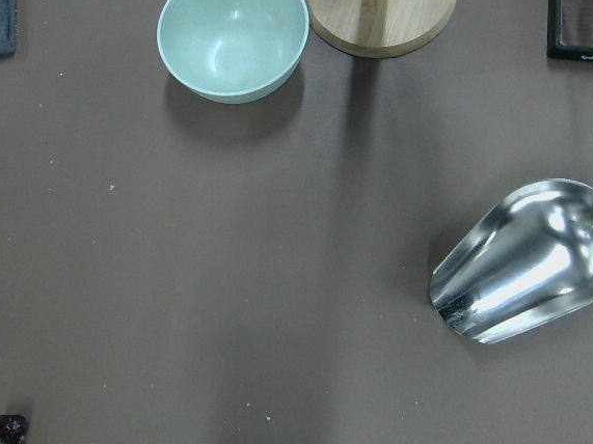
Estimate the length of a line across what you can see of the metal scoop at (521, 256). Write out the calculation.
Real span ≈ 9.4 cm
Edges: (499, 204), (549, 321)
Apparent span = √((549 - 499)² + (321 - 204)²) = 127 px
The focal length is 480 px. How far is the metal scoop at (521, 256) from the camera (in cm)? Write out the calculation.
Depth = focal length × real span / apparent span = 480 × 9.4 / 127 = 35.5 cm
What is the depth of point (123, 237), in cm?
43.7
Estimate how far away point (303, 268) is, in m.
0.412
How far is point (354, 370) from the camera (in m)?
0.387
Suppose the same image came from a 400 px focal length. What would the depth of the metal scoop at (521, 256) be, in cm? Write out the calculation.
Depth = focal length × real span / apparent span = 400 × 9.4 / 127 = 29.6 cm
